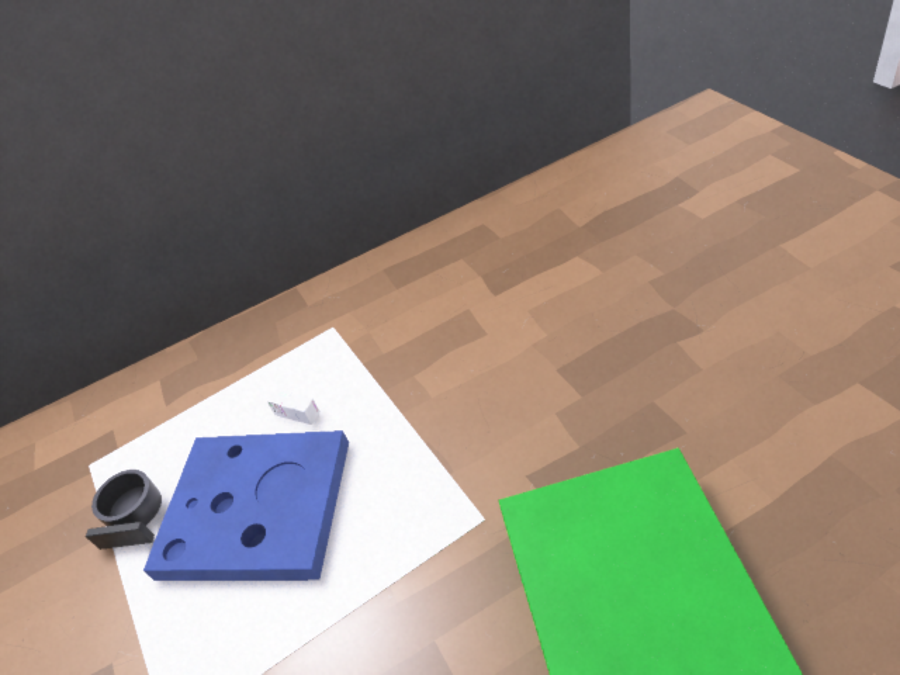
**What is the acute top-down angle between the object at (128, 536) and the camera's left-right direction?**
2 deg

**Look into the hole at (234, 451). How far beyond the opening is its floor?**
0.5 inches

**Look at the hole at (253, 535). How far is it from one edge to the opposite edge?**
1.0 inches

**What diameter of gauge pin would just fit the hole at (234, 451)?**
0.6 inches

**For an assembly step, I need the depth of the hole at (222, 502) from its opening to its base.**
0.5 inches

